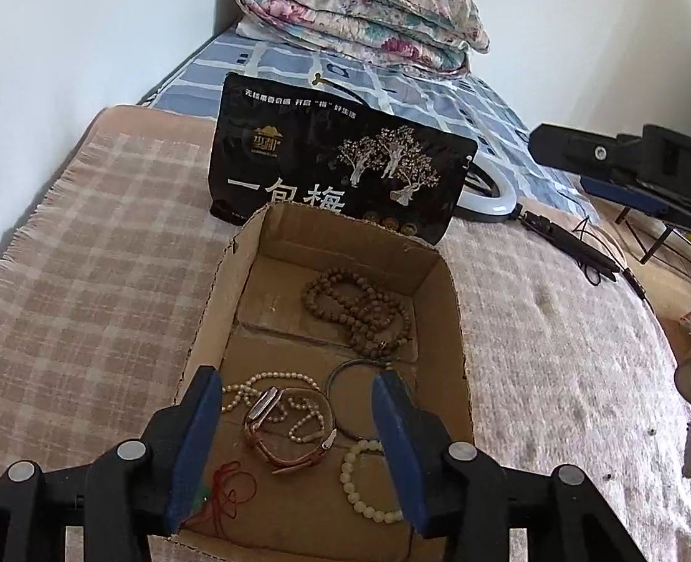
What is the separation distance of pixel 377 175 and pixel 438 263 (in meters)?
0.10

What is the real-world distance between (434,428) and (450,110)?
976mm

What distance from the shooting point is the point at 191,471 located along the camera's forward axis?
77mm

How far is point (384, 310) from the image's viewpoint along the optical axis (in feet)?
1.09

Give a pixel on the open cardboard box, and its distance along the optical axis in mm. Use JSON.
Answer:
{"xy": [451, 324], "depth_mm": 287}

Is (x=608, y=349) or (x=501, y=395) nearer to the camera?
(x=501, y=395)

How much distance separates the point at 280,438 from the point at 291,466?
0.02 metres

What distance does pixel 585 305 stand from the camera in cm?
47.8

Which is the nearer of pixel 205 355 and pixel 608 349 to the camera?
pixel 205 355

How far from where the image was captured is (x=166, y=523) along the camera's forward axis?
0.06 meters

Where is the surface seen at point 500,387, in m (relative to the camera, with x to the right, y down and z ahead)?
(0.148, 0.098, 0.333)

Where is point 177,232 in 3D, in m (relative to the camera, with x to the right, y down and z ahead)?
(-0.155, -0.045, 0.332)

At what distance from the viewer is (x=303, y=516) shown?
8.14 inches

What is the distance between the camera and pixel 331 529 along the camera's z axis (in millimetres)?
206

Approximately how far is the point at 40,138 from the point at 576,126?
2.12 meters

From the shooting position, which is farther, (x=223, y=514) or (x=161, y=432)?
(x=223, y=514)

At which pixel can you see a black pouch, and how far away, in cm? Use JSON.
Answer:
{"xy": [336, 160], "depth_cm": 33.3}

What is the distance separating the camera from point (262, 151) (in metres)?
0.32

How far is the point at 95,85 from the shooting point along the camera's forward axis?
370 millimetres
